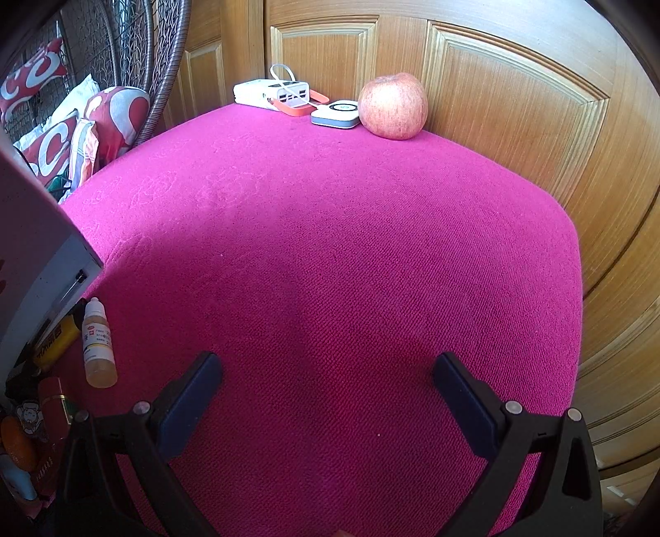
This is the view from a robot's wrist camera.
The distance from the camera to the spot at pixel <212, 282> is 13.9 cm.
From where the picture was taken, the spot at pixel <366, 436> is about 9.2 cm away.
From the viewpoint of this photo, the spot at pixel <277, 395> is 10.3 cm away.
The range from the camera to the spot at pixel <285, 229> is 16.4 cm.
